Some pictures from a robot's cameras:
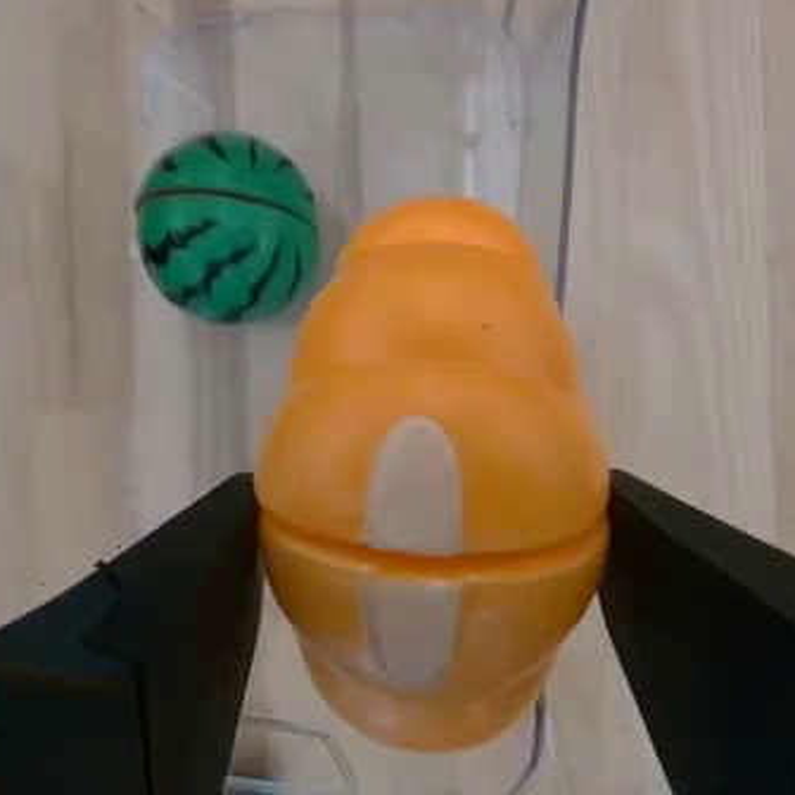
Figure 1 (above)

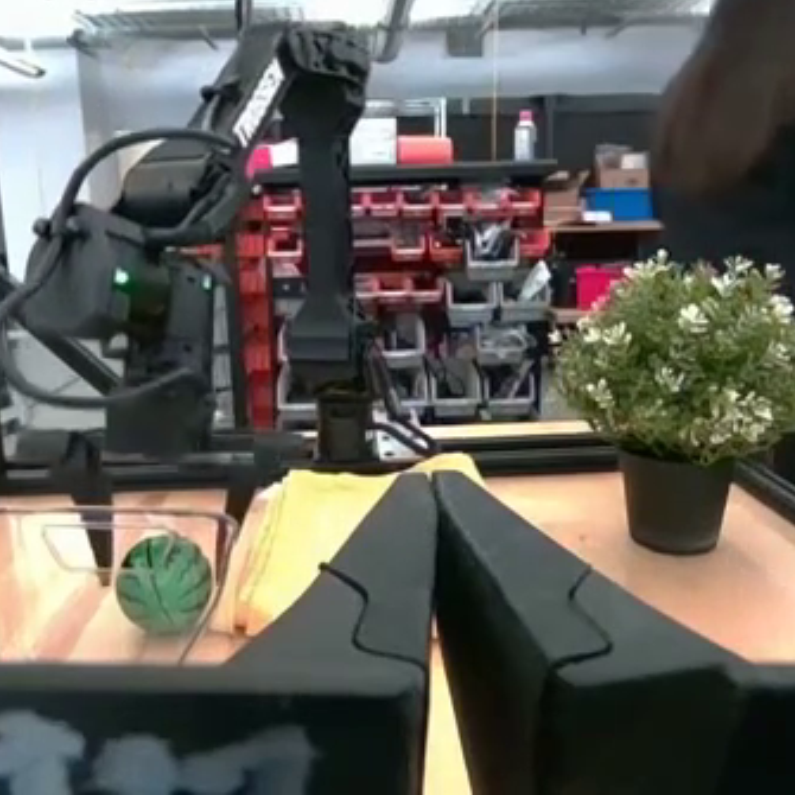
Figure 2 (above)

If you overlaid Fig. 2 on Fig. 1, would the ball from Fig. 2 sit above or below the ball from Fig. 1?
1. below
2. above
1
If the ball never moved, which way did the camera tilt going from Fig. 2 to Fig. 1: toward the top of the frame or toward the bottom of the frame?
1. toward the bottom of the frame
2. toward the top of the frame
1
